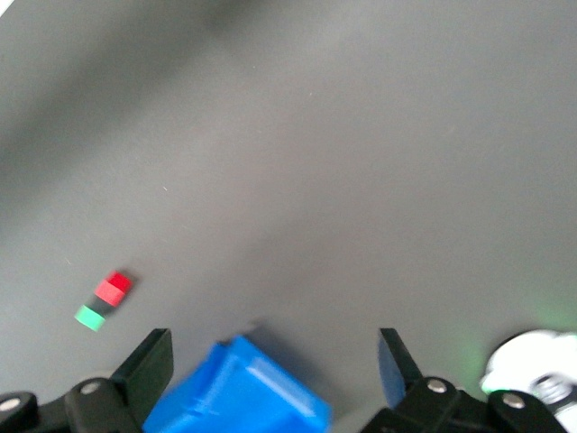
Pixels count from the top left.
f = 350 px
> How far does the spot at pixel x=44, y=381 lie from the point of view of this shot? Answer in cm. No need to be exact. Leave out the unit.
69
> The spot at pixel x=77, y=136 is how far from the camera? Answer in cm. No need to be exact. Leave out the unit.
52
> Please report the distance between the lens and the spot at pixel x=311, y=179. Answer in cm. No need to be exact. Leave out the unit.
55
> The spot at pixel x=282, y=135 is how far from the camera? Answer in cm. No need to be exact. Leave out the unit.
52
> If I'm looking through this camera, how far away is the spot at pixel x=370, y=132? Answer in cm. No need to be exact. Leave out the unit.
52
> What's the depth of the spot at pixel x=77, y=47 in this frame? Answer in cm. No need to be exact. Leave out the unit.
47
